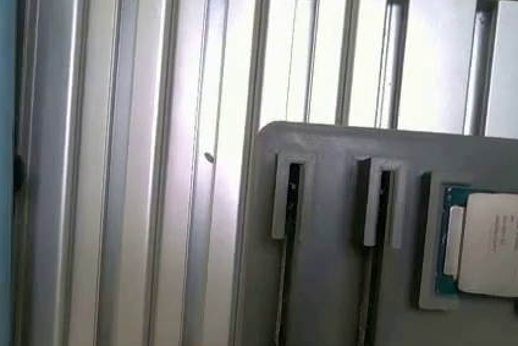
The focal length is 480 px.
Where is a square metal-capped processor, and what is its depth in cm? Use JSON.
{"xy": [508, 226], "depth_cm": 19.7}
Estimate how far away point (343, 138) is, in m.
0.21
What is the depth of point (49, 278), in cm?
22.4
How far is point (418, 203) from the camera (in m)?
0.21
